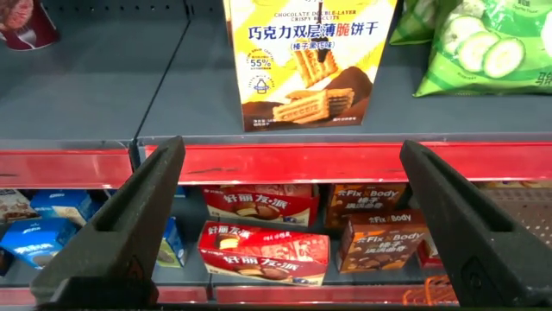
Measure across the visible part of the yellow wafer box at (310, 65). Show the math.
Real size ~ 11.5 cm
Opposite edges: (236, 65), (378, 65)
Size in the image = 378 - 236 = 142 px
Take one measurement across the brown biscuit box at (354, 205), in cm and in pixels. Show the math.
Real size ~ 13.6 cm
Opposite edges: (329, 206), (395, 205)
Size in the image = sqrt((395 - 329)**2 + (206 - 205)**2) = 66 px
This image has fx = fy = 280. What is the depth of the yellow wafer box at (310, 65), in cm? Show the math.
Depth = focal length * real size / size in the image = 280 * 11.5 / 142 = 22.7 cm
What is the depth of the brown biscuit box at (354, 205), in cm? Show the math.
Depth = focal length * real size / size in the image = 280 * 13.6 / 66 = 57.7 cm
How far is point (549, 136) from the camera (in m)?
0.277
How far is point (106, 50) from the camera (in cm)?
38.8
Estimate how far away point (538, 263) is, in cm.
6.6
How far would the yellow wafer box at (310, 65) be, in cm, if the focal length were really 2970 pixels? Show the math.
Depth = focal length * real size / size in the image = 2970 * 11.5 / 142 = 240.5 cm
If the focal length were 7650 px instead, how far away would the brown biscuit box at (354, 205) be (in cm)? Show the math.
Depth = focal length * real size / size in the image = 7650 * 13.6 / 66 = 1576.4 cm
